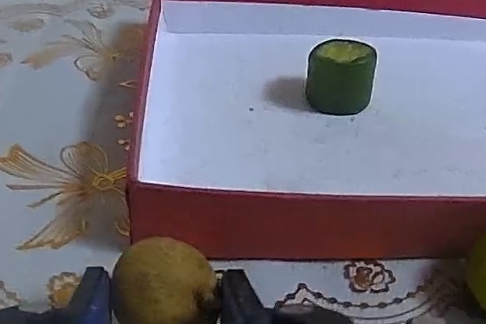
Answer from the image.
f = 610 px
**Suppose the green cylinder seen at x=341, y=75 were placed in the brownish-yellow fruit seen at x=165, y=302's spot. Would it appear smaller in the camera image than it does now?**
No.

**The arm must reach the brownish-yellow fruit seen at x=165, y=302, starting from the green cylinder seen at x=341, y=75; which direction across the image is that, right or left?**
Left.

**If a wiper moved leftward across the whole photo, which would it pass later, the brownish-yellow fruit seen at x=165, y=302 or the green cylinder seen at x=341, y=75?**
The brownish-yellow fruit.

**If someone said the green cylinder seen at x=341, y=75 is farther from the camera than the brownish-yellow fruit seen at x=165, y=302, would they be wrong or right?**
Right.

**Would a gripper nudging the red tray seen at x=432, y=226 straight to the image's vertical midline push it left or right?**
Left.

